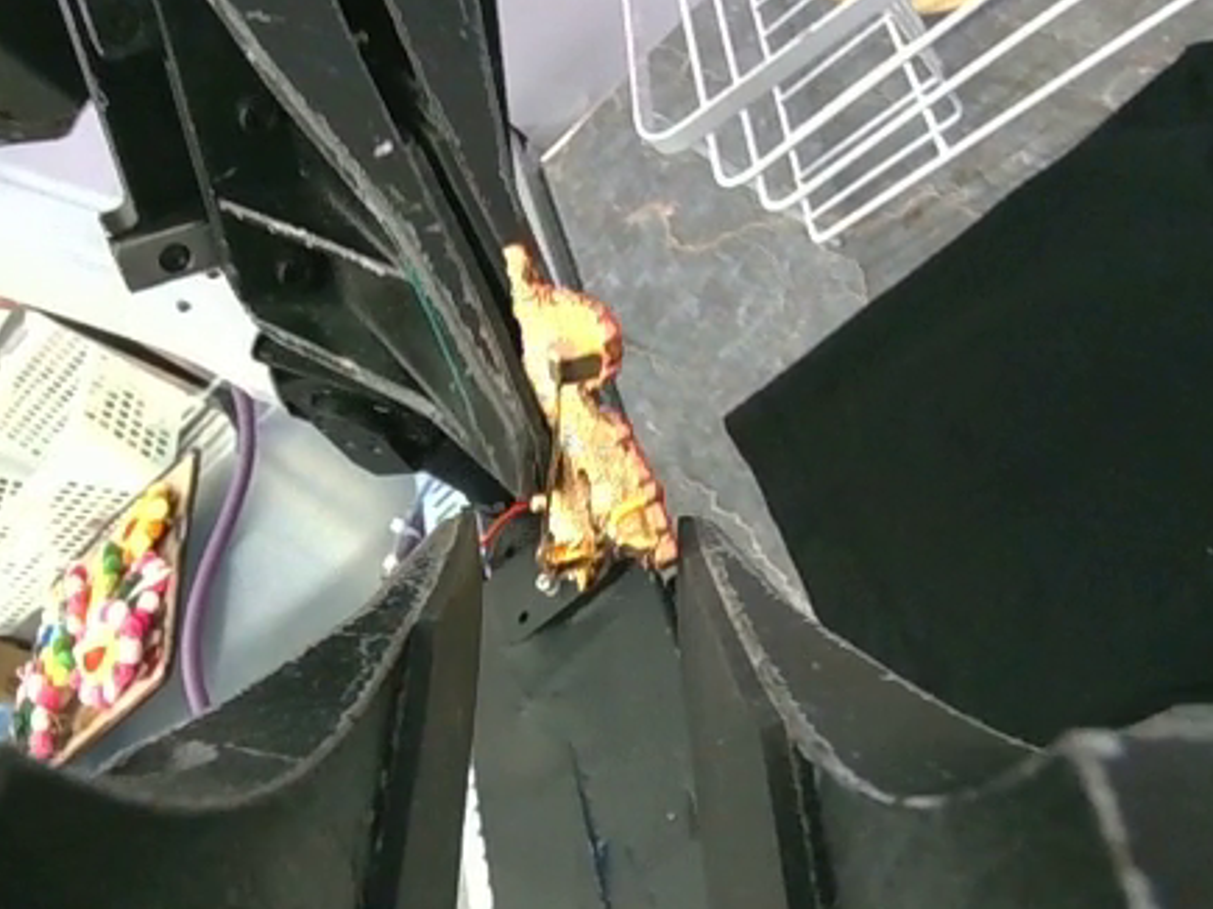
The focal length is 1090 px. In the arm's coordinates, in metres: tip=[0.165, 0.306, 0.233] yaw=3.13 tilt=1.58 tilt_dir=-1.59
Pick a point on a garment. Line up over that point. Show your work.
Garment: pixel (1153, 453)
Spot straight below the gripper: (583, 546)
Error right in the image ≈ 0.042 m
Error up in the image ≈ 0.120 m
Image right, in the arm's axes = (cos(yaw), sin(yaw)) = (cos(3.13), sin(3.13)) = (-1.000, 0.012)
Image up, in the arm's axes = (-sin(yaw), cos(yaw)) = (-0.012, -1.000)
Move = error right * image right + error up * image up = 0.042 * (-1.000, 0.012) + 0.120 * (-0.012, -1.000) = (-0.043, -0.119) m
New position = tip + move = (0.165, 0.306) + (-0.043, -0.119) = (0.122, 0.187) m
Length of the move = sqrt((-0.043)^2 + (-0.119)^2) = 0.127 m
Lined up before moving (within 0.02 m)? 0.127 >= 0.02, so no
